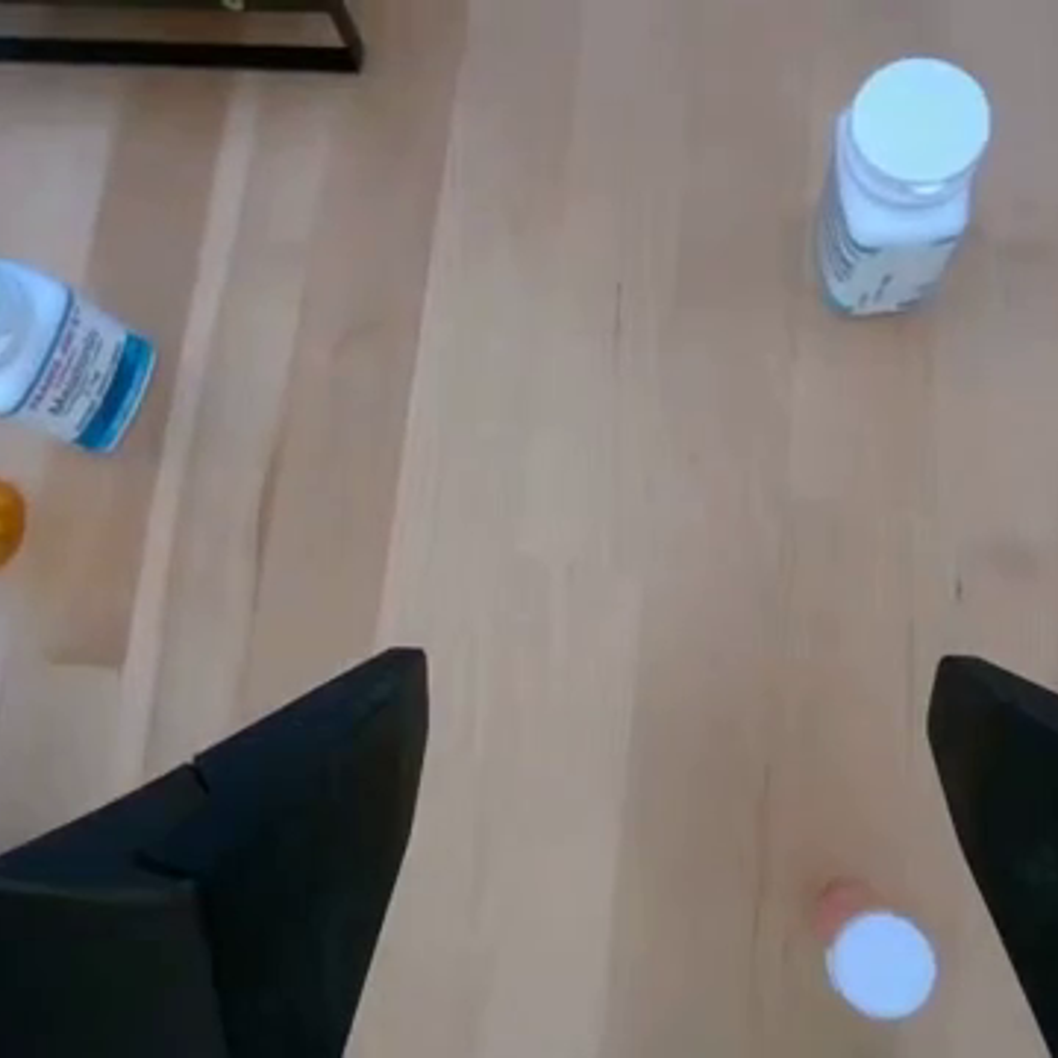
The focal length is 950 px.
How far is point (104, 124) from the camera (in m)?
0.39
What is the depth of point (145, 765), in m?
0.34
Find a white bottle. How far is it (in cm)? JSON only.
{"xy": [918, 119], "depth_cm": 26.8}
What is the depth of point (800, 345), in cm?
34.6
